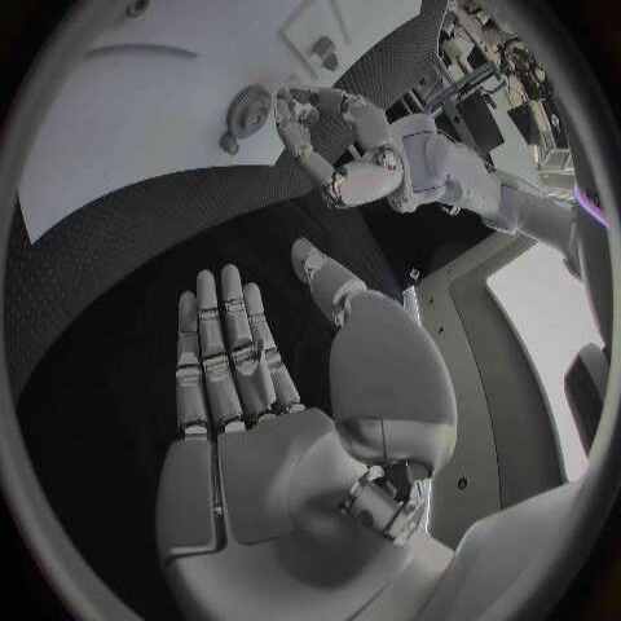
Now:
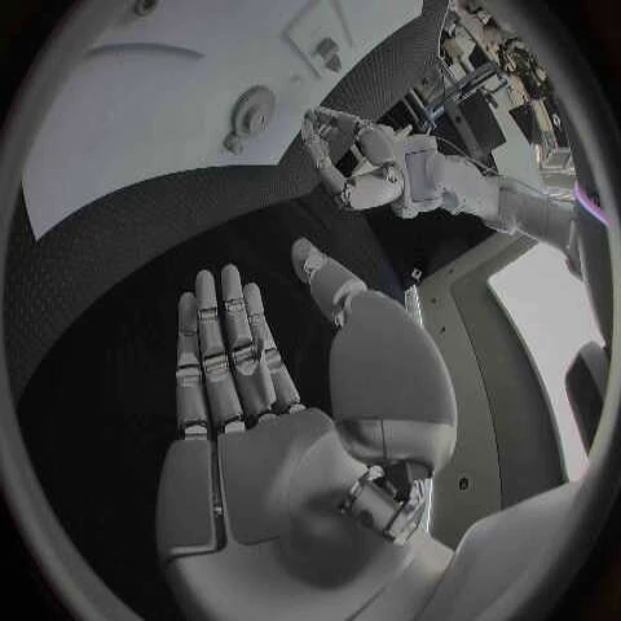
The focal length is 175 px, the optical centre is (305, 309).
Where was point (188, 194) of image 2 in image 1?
[186, 194]
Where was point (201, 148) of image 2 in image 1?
[199, 148]
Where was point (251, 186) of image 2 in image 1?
[249, 187]
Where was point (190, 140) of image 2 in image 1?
[189, 140]
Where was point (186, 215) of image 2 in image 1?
[185, 215]
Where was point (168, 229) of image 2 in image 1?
[167, 229]
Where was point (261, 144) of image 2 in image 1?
[259, 144]
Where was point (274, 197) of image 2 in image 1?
[273, 197]
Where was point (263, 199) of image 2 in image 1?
[261, 200]
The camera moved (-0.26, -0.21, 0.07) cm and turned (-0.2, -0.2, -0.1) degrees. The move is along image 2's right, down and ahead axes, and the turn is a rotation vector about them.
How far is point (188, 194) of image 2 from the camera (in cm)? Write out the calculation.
Match in image 1: (186, 194)
Lens distortion: too large to triangulate
Depth by eye ≈ 18.8 cm
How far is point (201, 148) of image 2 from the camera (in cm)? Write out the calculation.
Match in image 1: (199, 148)
Lens distortion: too large to triangulate
Depth by eye ≈ 14.5 cm
